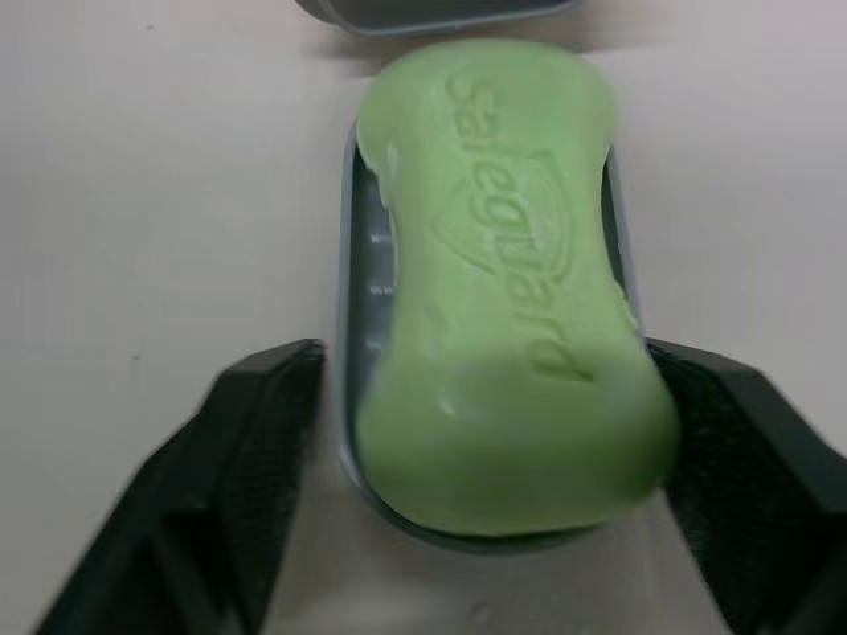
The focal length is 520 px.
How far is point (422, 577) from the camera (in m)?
0.09
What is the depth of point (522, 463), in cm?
6.9
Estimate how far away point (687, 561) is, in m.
0.08
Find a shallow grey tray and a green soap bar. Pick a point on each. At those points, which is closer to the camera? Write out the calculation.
Shallow grey tray: pixel (365, 277), depth ≈ 9.7 cm
Green soap bar: pixel (516, 416), depth ≈ 6.9 cm
Depths: 6.9 < 9.7
Answer: green soap bar
